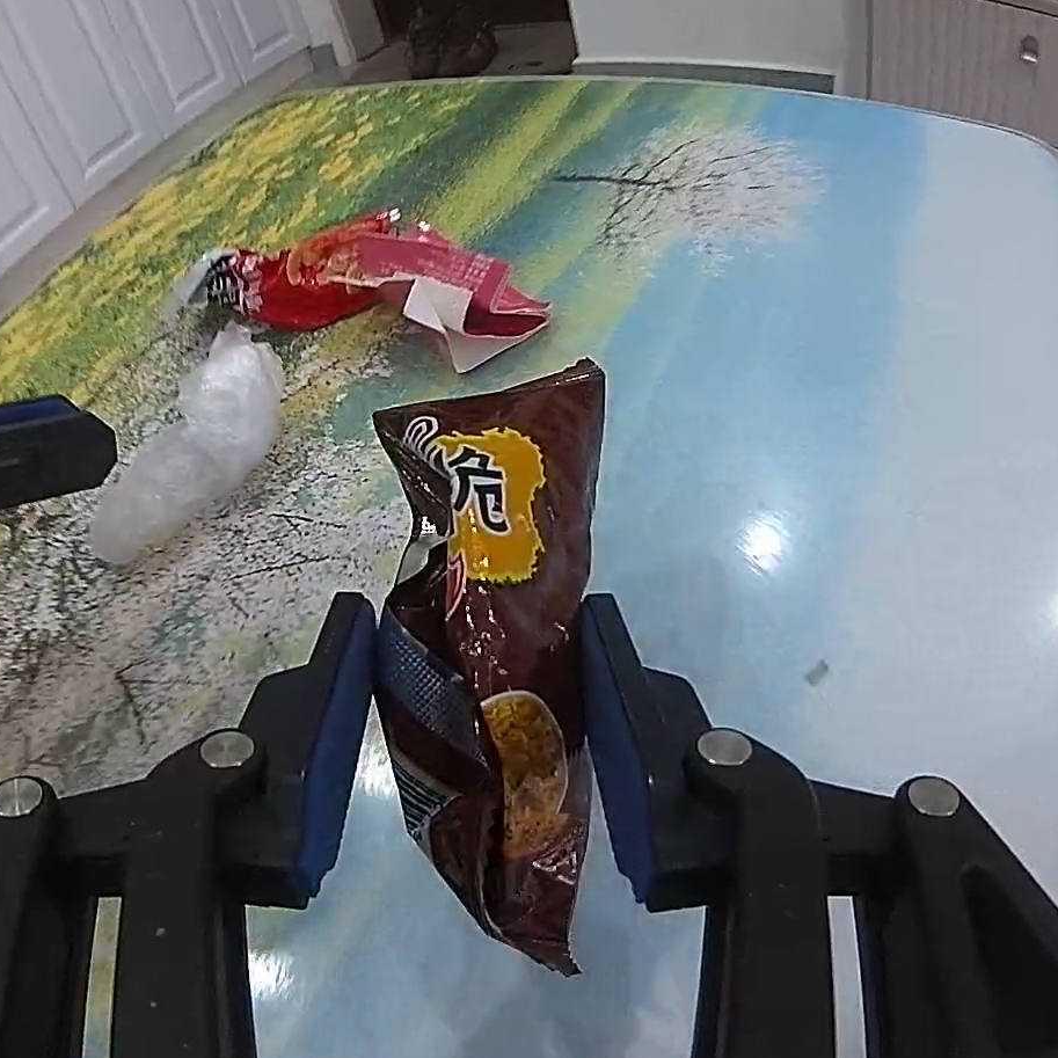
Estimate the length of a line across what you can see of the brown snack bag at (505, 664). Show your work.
Real span ~ 3.1 cm
Endpoints: (376, 660), (579, 667)
Span in the image = sqrt((579 - 376)**2 + (667 - 660)**2) = 203 px
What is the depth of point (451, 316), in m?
0.226
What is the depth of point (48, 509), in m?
0.252
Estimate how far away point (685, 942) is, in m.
0.113
